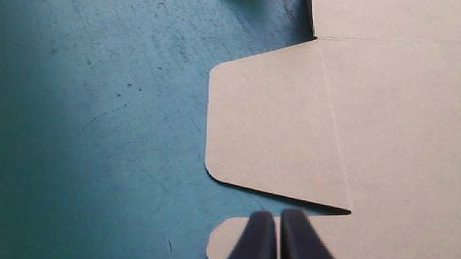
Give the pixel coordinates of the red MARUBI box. Not in this picture.
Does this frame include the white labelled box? Nope.
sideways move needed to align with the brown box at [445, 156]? Right: 129 millimeters.
